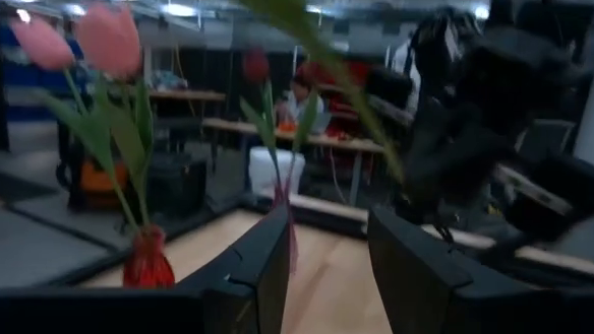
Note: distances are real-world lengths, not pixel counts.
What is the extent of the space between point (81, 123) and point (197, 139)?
3916 mm

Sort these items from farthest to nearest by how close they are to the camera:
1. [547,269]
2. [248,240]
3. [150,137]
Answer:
[547,269] > [150,137] > [248,240]

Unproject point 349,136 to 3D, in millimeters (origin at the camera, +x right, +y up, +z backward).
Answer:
(488, 284, -3059)

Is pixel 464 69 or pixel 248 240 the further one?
pixel 464 69

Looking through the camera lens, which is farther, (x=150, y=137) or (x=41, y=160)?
(x=41, y=160)

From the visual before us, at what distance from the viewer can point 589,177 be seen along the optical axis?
198mm

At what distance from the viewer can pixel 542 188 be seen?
21.9cm

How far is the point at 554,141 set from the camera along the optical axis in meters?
2.557

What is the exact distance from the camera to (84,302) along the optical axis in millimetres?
35

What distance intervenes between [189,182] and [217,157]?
1834 mm

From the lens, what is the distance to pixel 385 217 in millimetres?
95

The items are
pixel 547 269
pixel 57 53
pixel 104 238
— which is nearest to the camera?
pixel 57 53

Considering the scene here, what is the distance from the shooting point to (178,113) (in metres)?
3.995

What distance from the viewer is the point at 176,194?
2.364 meters

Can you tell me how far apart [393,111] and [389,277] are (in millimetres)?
218

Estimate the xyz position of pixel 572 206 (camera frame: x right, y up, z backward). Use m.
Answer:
(0.178, -0.026, -0.207)

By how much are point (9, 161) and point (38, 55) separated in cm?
459.9

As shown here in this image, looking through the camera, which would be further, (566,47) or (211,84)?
(211,84)

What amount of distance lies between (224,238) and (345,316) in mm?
282

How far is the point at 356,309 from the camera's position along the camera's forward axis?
0.439m

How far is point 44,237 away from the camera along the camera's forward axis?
2251mm

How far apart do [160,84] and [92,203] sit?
6.012ft

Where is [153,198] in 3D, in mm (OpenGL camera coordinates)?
(-1049, -230, -2421)
